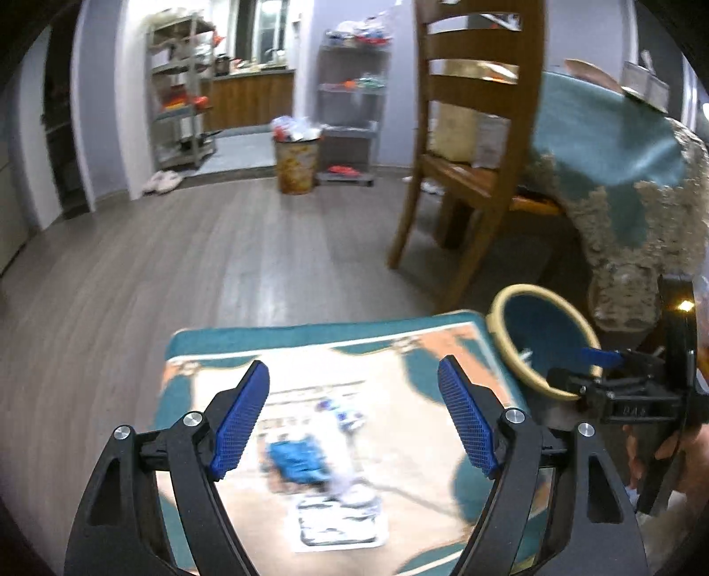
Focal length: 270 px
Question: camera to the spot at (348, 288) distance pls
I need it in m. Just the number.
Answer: 0.840

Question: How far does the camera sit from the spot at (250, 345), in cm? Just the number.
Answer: 36.8

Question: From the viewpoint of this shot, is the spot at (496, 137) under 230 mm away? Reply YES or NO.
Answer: NO.

